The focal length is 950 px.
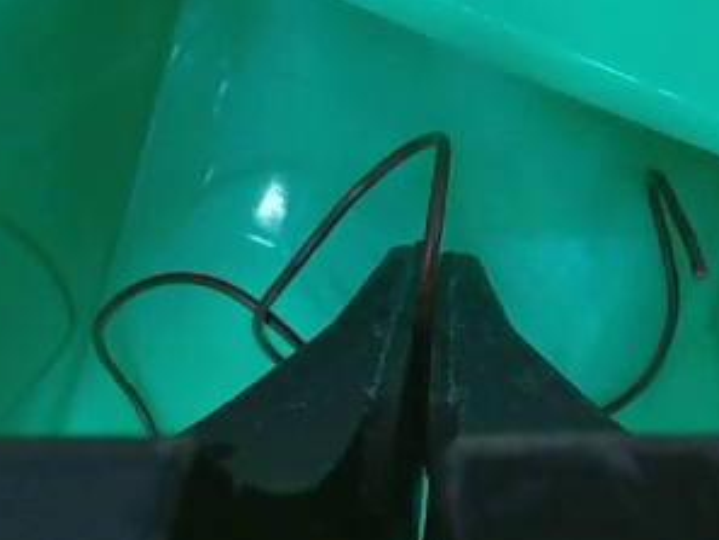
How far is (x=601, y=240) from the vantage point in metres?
0.156

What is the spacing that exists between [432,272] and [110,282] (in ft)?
0.232

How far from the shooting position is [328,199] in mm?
162

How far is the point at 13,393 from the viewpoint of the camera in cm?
15.3

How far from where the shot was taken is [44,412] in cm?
17.3

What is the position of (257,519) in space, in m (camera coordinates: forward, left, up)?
(0.044, 0.004, -0.011)

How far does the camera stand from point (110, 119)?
5.53 inches

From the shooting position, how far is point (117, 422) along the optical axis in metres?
0.192

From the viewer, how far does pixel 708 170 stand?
146 millimetres

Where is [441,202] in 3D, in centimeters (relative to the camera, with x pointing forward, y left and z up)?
(15.3, -1.3, 1.1)

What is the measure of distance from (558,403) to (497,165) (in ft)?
0.243

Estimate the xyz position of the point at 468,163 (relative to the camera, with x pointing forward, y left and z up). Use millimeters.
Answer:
(155, -18, 18)

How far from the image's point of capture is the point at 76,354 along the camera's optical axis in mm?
177

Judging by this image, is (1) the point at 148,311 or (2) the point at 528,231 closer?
(2) the point at 528,231

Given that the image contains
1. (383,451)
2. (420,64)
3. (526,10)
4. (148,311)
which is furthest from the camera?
(148,311)

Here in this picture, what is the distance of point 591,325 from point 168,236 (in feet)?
0.247

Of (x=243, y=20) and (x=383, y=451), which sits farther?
(x=243, y=20)

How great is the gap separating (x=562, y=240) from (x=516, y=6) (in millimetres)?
65

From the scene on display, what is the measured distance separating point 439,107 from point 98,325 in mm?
75

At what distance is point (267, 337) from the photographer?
6.97 inches

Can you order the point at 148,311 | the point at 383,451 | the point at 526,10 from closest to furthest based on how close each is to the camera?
the point at 383,451 → the point at 526,10 → the point at 148,311

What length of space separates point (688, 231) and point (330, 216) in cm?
6.0

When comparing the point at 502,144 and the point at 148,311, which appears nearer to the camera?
the point at 502,144
